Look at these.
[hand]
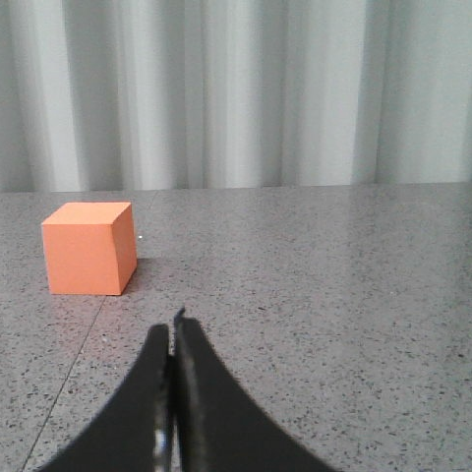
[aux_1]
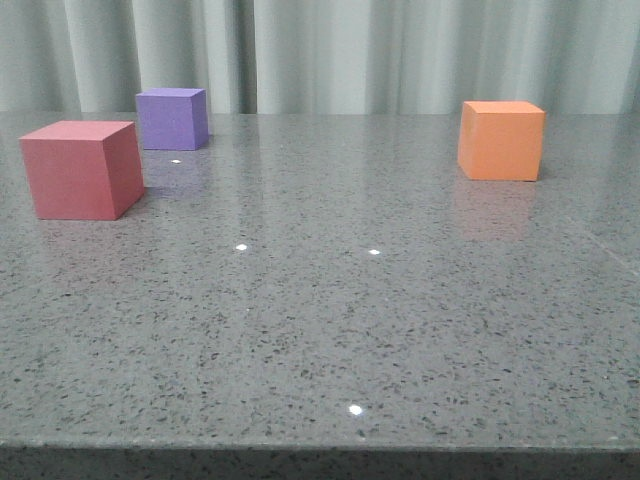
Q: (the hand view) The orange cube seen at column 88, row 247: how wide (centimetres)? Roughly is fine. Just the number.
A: 8
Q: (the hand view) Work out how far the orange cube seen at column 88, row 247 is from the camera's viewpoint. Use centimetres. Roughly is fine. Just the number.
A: 38
